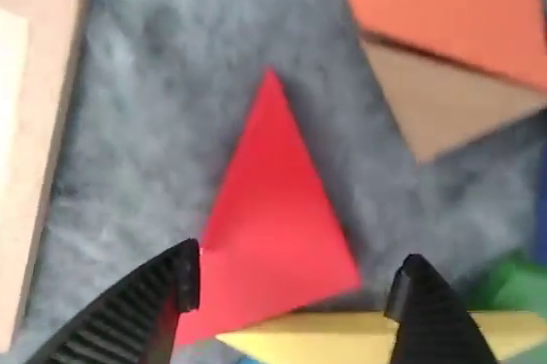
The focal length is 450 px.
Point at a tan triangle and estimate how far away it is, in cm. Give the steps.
Position in the image: (445, 104)
Edge pixels: (427, 160), (456, 66)
Apparent size = √((456 − 427)² + (160 − 66)²) = 98 px
True size ≈ 2.3 cm
Distance from the camera = focal length × true size ÷ apparent size = 450 × 2.3 ÷ 98 = 10.6 cm
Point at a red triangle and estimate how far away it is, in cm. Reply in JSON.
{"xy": [277, 256], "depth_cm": 13.0}
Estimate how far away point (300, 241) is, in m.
0.127
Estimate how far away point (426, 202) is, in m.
0.128
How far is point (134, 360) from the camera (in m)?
0.084
